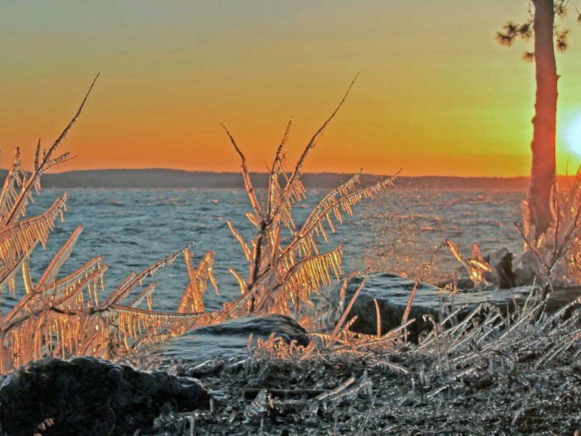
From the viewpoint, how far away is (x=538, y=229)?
556 inches

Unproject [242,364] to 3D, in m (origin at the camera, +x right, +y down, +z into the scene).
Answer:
(-0.25, 0.77, 4.02)

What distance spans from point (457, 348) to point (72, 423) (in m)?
2.30

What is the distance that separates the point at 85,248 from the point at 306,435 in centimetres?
3174

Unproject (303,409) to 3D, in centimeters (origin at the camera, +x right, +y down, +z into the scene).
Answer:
(6, 85, 339)

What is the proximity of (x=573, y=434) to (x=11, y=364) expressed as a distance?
9.21 ft

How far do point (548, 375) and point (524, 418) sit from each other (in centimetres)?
61

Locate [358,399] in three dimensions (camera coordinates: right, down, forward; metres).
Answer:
(0.32, 0.86, 3.61)

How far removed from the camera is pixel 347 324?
4.37 meters

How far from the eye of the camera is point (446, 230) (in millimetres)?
51848

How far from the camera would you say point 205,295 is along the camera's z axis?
55.4ft

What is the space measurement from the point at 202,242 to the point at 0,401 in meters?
35.5

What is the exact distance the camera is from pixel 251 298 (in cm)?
670

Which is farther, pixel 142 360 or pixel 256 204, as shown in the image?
pixel 256 204

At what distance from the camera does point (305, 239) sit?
6.73m

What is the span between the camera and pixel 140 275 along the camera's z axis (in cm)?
503

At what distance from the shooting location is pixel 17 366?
4412 mm

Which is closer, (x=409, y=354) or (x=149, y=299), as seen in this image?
(x=409, y=354)

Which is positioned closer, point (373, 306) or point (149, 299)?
point (149, 299)

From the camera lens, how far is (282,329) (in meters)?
4.73

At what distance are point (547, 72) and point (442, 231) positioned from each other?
3761 cm

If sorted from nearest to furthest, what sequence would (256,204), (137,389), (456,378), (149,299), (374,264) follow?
(137,389), (456,378), (149,299), (256,204), (374,264)

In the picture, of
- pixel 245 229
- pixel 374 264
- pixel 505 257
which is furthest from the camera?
pixel 245 229
